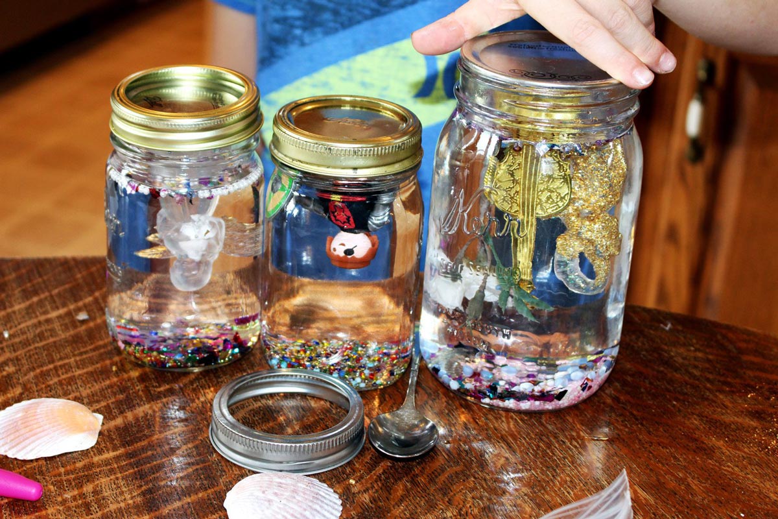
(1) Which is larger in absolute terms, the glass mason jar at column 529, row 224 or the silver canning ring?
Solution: The glass mason jar
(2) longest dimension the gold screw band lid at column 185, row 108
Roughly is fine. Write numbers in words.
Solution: Three inches
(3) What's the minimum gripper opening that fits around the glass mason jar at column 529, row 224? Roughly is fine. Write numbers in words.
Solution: Four inches
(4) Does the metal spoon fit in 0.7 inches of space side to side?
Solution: Nope
